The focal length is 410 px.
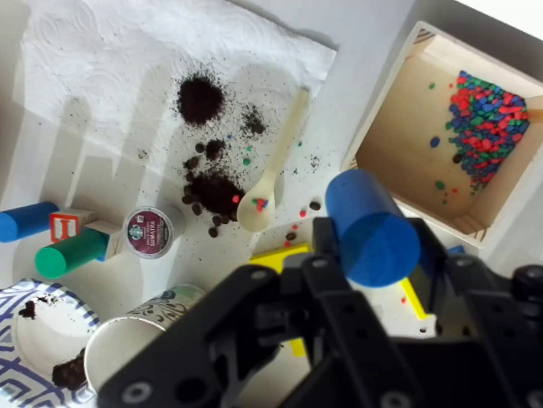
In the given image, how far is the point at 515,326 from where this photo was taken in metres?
0.09

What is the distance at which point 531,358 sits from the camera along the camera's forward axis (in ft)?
0.26

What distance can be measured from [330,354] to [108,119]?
15.63 inches

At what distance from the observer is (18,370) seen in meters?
0.47

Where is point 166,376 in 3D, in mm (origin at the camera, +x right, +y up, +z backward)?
(-21, -35, -85)

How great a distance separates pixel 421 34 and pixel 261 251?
24.4cm

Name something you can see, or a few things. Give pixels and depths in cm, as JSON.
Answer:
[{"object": "letter block", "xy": [112, 241], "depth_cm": 42.3}]

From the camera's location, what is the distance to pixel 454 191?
1.241 feet

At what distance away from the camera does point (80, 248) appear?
381 millimetres

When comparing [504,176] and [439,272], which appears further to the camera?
[504,176]

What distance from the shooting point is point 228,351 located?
10.0cm

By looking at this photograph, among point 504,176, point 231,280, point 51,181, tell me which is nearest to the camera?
point 231,280

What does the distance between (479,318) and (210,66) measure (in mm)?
360

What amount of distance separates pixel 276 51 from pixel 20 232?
29.2 centimetres

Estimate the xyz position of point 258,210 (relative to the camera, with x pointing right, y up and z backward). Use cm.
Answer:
(-1.2, -0.6, -41.1)

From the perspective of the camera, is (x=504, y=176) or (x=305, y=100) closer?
(x=504, y=176)

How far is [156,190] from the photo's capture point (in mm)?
430

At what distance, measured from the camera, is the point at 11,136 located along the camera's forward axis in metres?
0.45
